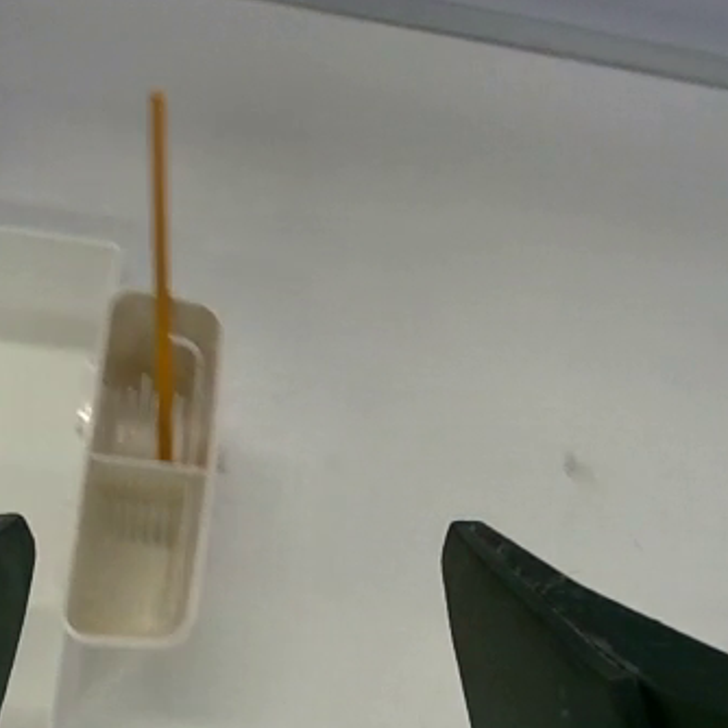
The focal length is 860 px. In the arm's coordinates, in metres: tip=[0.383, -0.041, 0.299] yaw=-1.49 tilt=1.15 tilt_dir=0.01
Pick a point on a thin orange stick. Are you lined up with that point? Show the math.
Thin orange stick: pixel (158, 99)
Spot straight below the gripper: (185, 599)
Offset right in the picture ~ -0.017 m
Offset up in the picture ~ 0.283 m
Picture right, in the arm's axes = (cos(yaw), sin(yaw)) = (cos(-1.49), sin(-1.49)) = (0.081, -0.997)
Picture up, in the arm's axes = (-sin(yaw), cos(yaw)) = (0.997, 0.081)
Move = offset right * picture right + offset up * picture up = -0.017 * (0.081, -0.997) + 0.283 * (0.997, 0.081) = (0.281, 0.040) m
Goal = tip + move = (0.383, -0.041) + (0.281, 0.040) = (0.664, -0.001) m
Distance to move = sqrt(0.281**2 + 0.040**2) = 0.284 m
Lined up (within 0.02 m)? 0.284 >= 0.02, so no
